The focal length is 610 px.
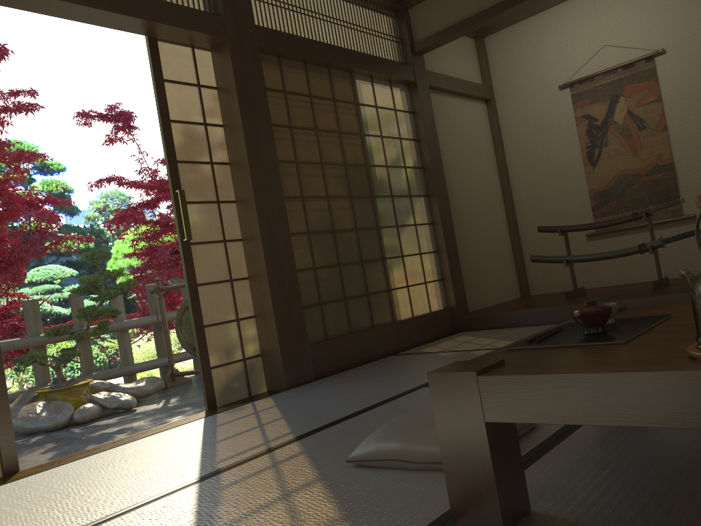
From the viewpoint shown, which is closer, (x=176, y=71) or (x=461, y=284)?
(x=176, y=71)

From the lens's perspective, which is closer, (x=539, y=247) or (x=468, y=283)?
(x=468, y=283)

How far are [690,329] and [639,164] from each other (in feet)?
15.1

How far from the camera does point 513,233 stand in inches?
249

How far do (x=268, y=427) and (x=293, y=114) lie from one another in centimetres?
236

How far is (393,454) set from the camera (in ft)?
6.08

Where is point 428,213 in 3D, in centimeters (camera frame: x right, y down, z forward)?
(69, -44, 534)

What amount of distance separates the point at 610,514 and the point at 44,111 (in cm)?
986

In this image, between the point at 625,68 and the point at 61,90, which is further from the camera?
the point at 61,90

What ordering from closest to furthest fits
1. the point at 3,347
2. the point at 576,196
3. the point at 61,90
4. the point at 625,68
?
the point at 3,347
the point at 625,68
the point at 576,196
the point at 61,90

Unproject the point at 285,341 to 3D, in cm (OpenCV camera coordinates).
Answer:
(-41, 49, 379)

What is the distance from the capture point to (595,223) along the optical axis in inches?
198

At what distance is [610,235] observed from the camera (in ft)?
18.9

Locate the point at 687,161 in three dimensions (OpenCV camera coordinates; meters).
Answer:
(2.92, -0.88, 5.26)

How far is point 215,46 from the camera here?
12.8 feet

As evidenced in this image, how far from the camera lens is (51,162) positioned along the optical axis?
9.17 meters

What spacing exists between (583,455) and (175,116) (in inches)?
118

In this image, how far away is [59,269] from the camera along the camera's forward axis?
903 centimetres

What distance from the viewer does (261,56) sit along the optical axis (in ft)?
13.6

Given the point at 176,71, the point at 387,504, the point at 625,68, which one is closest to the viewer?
the point at 387,504

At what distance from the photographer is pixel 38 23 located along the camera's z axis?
366 inches

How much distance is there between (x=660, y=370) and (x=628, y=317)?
0.80 m

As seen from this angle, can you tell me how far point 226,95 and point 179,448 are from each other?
224cm
